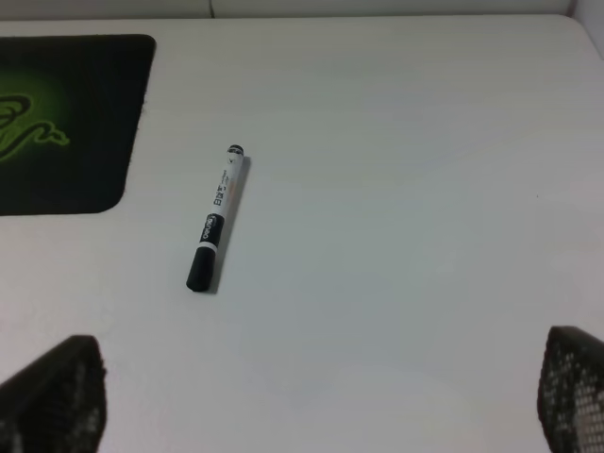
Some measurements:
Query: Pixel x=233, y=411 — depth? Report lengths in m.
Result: 0.363 meters
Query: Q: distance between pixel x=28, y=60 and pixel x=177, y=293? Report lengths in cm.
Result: 32.7 centimeters
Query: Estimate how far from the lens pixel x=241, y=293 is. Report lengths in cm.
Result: 41.6 centimeters
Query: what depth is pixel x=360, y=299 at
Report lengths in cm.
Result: 41.0 centimeters
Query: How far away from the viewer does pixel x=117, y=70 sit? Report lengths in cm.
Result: 56.8 centimeters
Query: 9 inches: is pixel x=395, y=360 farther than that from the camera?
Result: Yes
